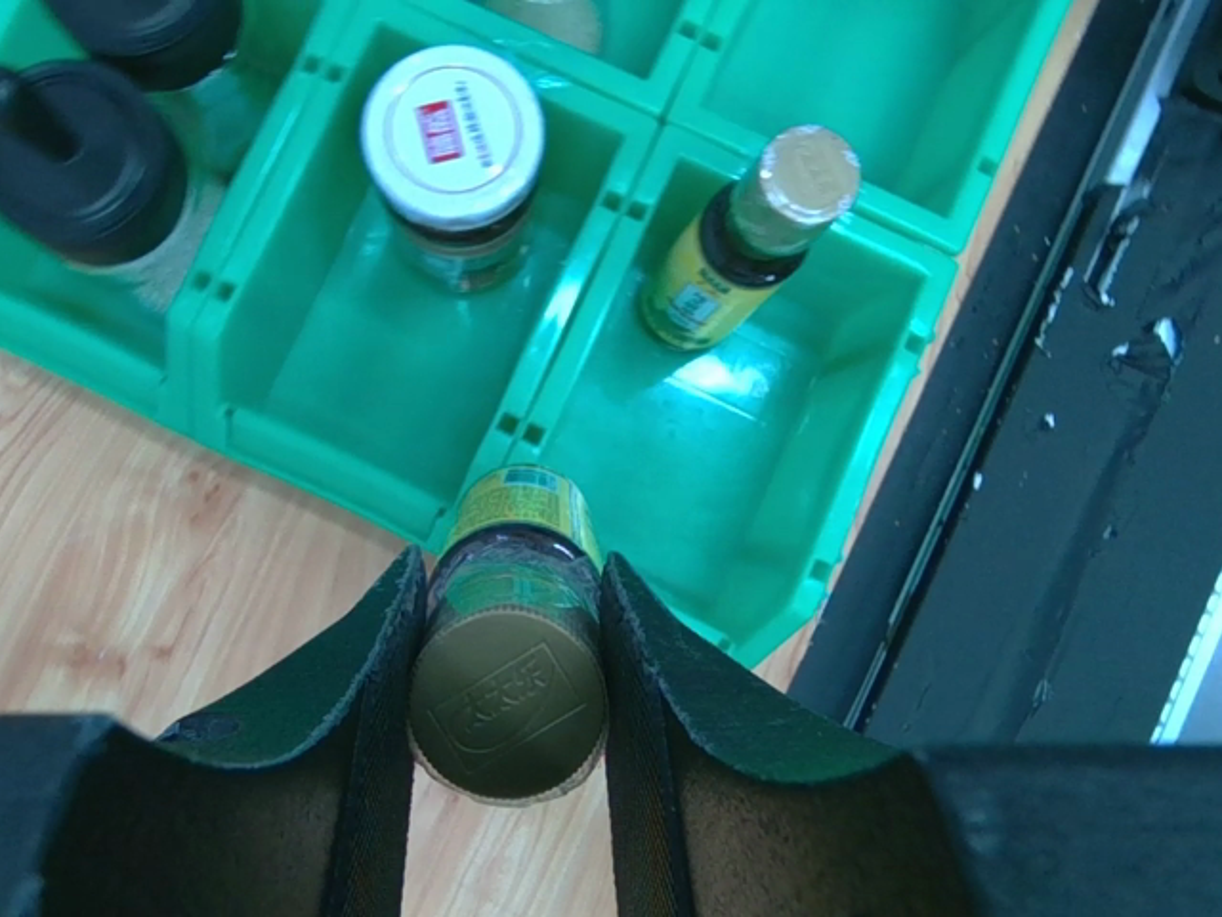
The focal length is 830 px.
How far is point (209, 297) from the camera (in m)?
0.293
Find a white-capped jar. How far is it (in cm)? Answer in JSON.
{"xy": [453, 128], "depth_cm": 27.7}
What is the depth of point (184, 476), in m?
0.367
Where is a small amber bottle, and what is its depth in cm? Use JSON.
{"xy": [776, 209], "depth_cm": 22.1}
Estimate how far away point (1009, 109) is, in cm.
30.2
